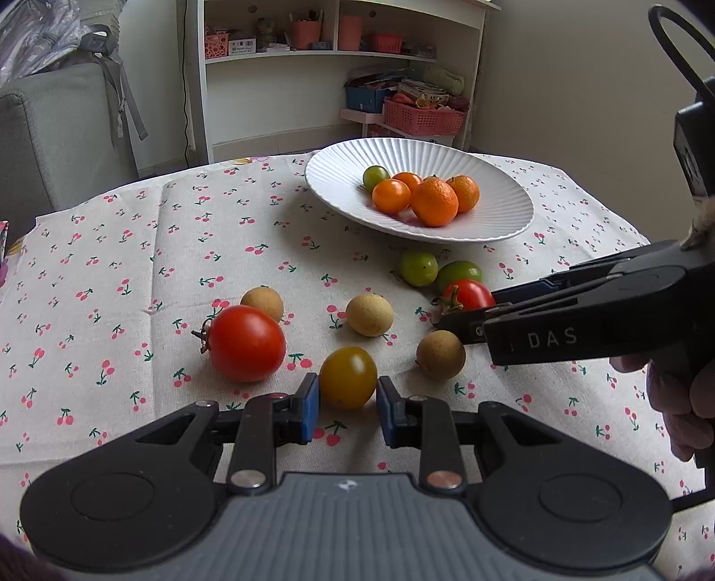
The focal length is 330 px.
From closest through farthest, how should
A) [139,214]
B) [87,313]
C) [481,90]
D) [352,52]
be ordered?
[87,313], [139,214], [352,52], [481,90]

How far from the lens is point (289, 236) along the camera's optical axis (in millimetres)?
264

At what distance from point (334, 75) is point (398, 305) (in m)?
1.32

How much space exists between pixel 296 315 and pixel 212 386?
0.223 ft

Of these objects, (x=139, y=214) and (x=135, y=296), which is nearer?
(x=135, y=296)

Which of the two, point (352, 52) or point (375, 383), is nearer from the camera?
point (375, 383)

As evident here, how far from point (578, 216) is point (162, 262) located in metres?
0.47

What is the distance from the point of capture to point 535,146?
980 mm

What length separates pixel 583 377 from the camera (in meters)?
0.18

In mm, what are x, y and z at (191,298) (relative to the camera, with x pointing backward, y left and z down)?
(-209, 105, -5)

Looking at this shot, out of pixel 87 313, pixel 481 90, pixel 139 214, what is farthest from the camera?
pixel 481 90

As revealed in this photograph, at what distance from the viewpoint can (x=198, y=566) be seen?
36 millimetres

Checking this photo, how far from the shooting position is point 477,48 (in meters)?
0.89

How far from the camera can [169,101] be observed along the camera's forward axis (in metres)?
0.86

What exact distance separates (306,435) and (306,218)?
0.22m

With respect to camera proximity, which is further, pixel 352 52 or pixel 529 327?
pixel 352 52

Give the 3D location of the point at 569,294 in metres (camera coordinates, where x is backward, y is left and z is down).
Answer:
(-0.112, -0.090, -0.004)

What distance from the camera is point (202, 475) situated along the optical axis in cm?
5.8

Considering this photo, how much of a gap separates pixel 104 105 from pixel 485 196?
766 mm

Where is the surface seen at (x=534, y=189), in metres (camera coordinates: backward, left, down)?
(-0.385, -0.258, -0.159)

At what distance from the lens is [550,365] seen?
0.615 feet

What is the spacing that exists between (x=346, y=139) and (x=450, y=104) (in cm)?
50.1

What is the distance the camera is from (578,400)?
0.550 ft
